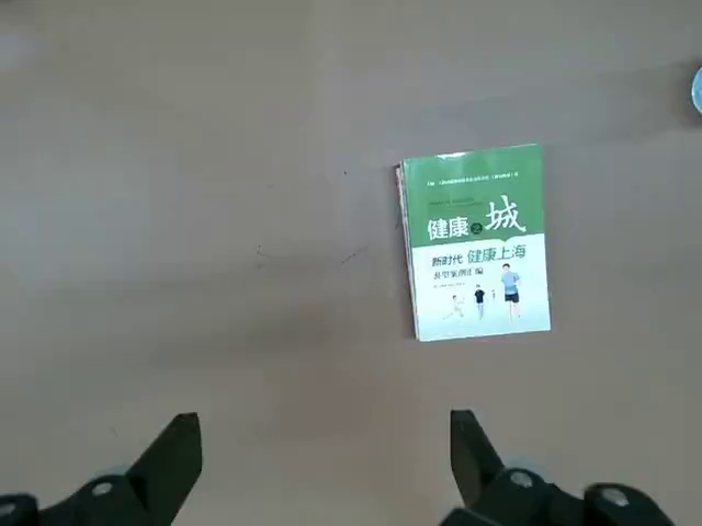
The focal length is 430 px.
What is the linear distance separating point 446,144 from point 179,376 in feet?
1.65

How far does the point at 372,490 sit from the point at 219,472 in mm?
232

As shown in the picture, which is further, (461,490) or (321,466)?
(321,466)

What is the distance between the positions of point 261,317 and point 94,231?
263mm

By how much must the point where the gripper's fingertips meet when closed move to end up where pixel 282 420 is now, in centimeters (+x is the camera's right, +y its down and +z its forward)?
(-9.5, 17.5, 47.0)

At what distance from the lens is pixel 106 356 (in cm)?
61.7

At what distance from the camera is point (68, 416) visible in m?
0.63

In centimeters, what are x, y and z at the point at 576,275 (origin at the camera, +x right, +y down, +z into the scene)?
(31.2, 1.5, 58.9)

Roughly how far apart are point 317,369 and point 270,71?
0.42 meters

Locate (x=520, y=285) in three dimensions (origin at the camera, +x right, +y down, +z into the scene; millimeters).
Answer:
(218, 27, 551)

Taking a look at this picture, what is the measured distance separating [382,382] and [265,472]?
226mm

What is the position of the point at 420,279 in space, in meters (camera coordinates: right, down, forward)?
(0.088, 0.020, 0.552)

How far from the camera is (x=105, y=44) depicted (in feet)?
1.84

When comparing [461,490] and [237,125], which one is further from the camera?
[237,125]

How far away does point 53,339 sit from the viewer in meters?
0.61

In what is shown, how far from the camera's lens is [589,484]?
0.63 metres

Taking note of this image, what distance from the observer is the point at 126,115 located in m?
0.57

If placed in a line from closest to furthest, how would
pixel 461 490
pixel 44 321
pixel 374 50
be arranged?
pixel 461 490 < pixel 374 50 < pixel 44 321

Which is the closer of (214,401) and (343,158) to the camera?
(343,158)

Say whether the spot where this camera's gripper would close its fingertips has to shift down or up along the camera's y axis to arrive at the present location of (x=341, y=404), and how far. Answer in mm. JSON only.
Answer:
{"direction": "down", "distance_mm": 150}

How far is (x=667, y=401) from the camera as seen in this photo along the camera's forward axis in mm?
611

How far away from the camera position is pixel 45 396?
62.6 cm

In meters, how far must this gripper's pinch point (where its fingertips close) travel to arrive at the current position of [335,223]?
0.45

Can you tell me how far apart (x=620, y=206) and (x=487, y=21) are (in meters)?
0.31

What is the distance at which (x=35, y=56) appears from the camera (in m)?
0.56

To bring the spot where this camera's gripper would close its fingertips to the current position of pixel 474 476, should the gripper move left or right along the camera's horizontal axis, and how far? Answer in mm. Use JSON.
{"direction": "right", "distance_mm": 42}

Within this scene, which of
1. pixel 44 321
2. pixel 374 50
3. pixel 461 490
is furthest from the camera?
pixel 44 321
